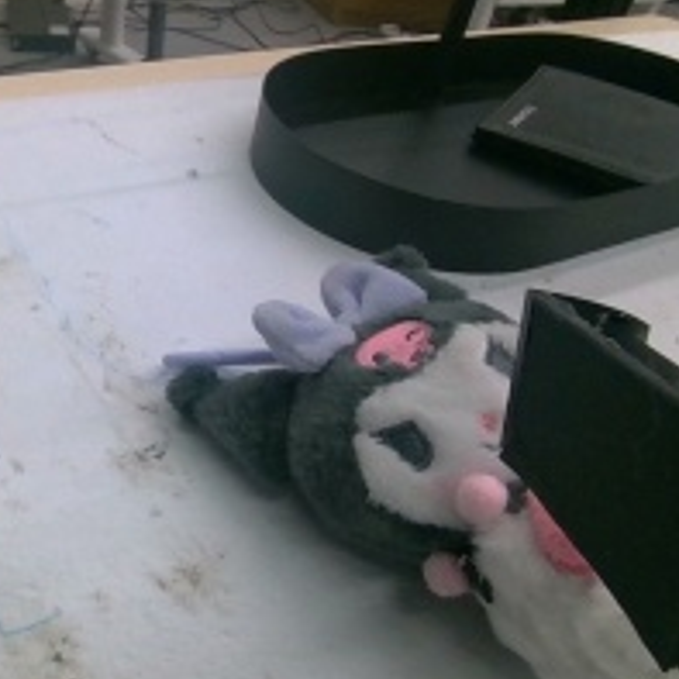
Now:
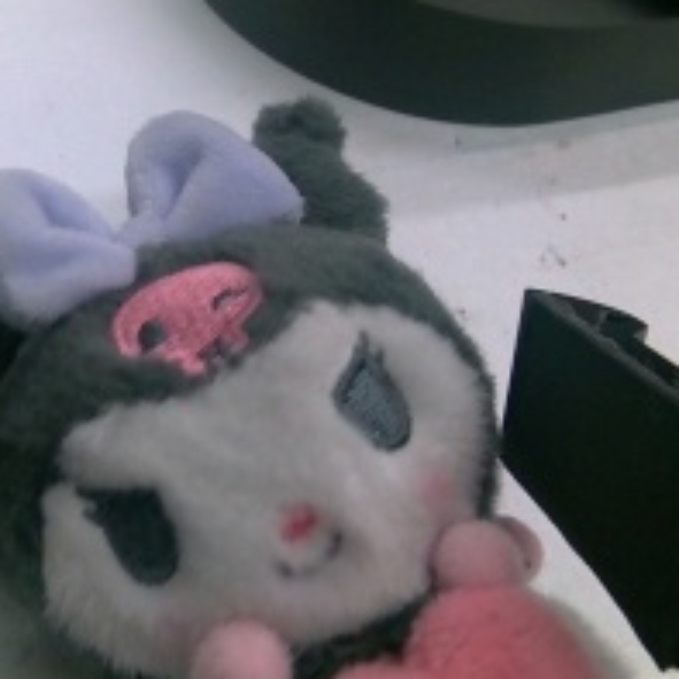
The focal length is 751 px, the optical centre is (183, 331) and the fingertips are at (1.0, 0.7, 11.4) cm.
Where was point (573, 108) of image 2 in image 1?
[547, 257]
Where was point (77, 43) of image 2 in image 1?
[224, 247]
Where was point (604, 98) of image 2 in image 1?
[564, 249]
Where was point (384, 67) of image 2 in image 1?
[428, 243]
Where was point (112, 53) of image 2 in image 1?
[248, 252]
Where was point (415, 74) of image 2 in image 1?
[449, 245]
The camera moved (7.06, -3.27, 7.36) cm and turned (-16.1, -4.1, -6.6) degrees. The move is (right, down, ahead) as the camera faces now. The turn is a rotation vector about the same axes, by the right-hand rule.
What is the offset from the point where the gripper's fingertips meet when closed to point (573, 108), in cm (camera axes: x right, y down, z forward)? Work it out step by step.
Match in image 1: (547, 257)
Lens distortion: small
Without the rotation = (547, 257) rotated by (16.1, 4.1, 6.6) degrees = (662, 76)
Parallax in x = 662 − 573 = 89 px
Pixels from centre = 662 − 183 = 479 px
Depth = (focal length × move right − pixels from centre × move ahead) / parallax = (751 × 7.06 − 479 × 7.36) / 89 = (5302.06 − 3525.44) / 89 = 1776.62 / 89 = 20.0 cm
Right of the camera = (x − centre x) × depth / focal length = (573 − 183) × 20.0 / 751 = 10.4 cm
Down from the camera = (y − centre y) × depth / focal length = (108 − 331) × 20.0 / 751 = -5.9 cm
From the fingertips = (right, down, depth) − fingertips = (10.4, -5.9, 20.0) − (1.0, 0.7, 11.4) = (9.4, -6.6, 8.6) cm
Between the fingers? no
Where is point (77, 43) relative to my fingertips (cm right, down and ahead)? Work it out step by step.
Match in image 1: (224, 247)
Lens distortion: small
Without the rotation = (224, 247) rotated by (16.1, 4.1, 6.6) degrees = (307, 28)
Parallax in x = 307 − 77 = 230 px
Pixels from centre = 307 − 183 = 124 px
Depth = (focal length × move right − pixels from centre × move ahead) / parallax = (751 × 7.06 − 124 × 7.36) / 230 = (5302.06 − 912.64) / 230 = 4389.42 / 230 = 19.1 cm
Right of the camera = (x − centre x) × depth / focal length = (77 − 183) × 19.1 / 751 = -2.7 cm
Down from the camera = (y − centre y) × depth / focal length = (43 − 331) × 19.1 / 751 = -7.3 cm
From the fingertips = (right, down, depth) − fingertips = (-2.7, -7.3, 19.1) − (1.0, 0.7, 11.4) = (-3.7, -8.0, 7.7) cm
Between the fingers? no
